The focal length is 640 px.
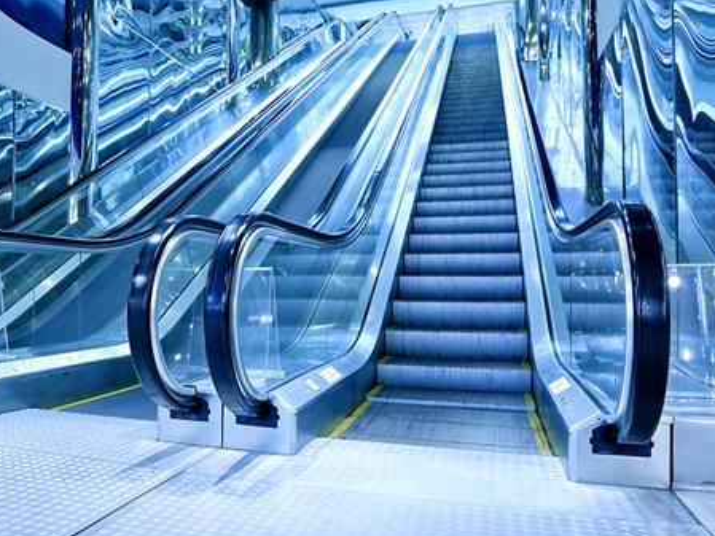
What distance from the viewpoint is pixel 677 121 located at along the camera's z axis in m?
5.48

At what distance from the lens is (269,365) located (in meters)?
3.92

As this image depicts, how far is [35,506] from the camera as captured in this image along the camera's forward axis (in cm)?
249

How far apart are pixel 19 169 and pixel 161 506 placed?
30.2 feet

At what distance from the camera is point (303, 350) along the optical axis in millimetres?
4447

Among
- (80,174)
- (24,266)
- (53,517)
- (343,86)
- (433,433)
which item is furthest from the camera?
(343,86)

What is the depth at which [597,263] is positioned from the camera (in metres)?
3.76

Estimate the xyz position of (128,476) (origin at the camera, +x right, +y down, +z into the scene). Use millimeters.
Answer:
(-1093, 994, 2929)

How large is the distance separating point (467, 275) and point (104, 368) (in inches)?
135

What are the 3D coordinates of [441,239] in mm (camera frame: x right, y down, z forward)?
(821, -287, 6693)

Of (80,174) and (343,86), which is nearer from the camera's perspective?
(80,174)

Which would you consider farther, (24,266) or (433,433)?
(24,266)

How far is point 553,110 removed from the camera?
34.6 ft

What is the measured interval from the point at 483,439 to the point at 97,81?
816 centimetres

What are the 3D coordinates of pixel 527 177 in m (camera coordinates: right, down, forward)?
(1.84, -1.00, 7.46)

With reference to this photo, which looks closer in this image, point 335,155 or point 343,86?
point 335,155

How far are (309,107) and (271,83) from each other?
2735mm

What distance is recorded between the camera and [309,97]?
37.4 feet

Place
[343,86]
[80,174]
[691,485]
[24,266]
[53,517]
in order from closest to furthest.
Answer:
[53,517] < [691,485] < [24,266] < [80,174] < [343,86]

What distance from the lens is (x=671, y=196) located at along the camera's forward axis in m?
5.49

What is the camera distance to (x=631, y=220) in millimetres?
2943

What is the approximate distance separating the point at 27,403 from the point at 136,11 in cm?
792

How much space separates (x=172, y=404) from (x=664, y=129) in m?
4.56
